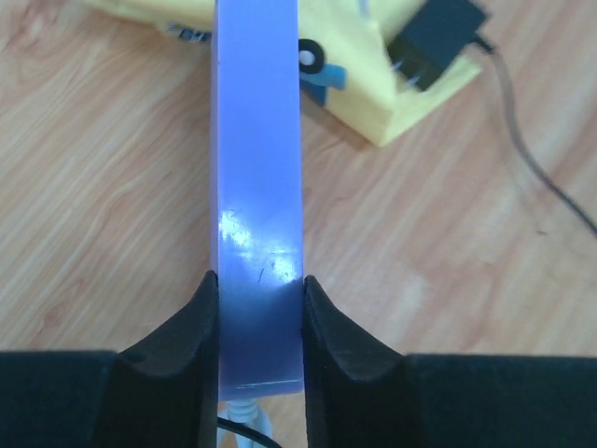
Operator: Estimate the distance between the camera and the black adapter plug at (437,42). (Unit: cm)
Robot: 23 centimetres
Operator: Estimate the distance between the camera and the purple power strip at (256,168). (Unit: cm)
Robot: 14 centimetres
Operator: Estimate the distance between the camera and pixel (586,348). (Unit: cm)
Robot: 25 centimetres
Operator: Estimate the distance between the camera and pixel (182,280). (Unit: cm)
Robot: 21 centimetres
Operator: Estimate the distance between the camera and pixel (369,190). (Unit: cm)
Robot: 24 centimetres
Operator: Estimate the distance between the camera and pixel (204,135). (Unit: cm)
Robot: 22 centimetres
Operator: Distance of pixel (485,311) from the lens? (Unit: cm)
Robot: 24 centimetres
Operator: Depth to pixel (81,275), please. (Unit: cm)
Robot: 20 centimetres
